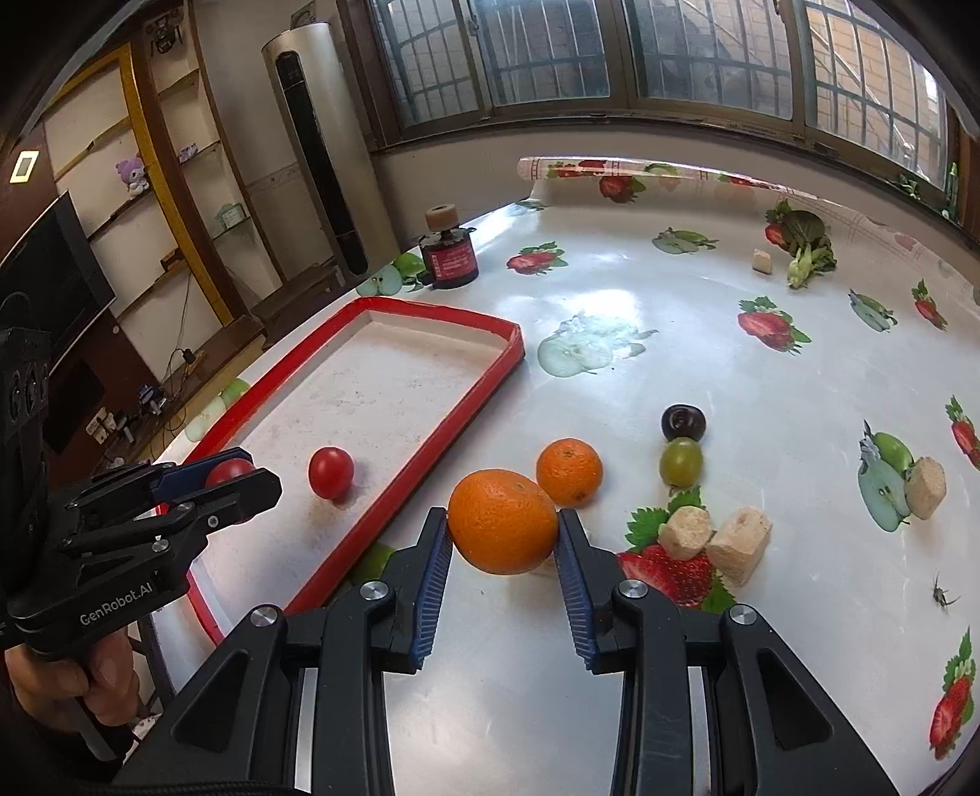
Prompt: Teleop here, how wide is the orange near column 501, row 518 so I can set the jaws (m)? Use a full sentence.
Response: For the orange near column 501, row 518, the width is 0.034 m.

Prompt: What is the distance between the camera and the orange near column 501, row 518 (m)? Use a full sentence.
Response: The orange near column 501, row 518 appears at a camera distance of 0.107 m.

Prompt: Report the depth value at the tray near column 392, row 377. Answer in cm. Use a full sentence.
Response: The tray near column 392, row 377 appears at a camera distance of 30.3 cm.

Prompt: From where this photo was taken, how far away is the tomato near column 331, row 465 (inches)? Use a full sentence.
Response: Seen from the camera, the tomato near column 331, row 465 lies at a depth of 8.6 in.

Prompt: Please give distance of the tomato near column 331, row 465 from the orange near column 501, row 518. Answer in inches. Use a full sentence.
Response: The 3D distance between the tomato near column 331, row 465 and the orange near column 501, row 518 comes to 6.0 in.

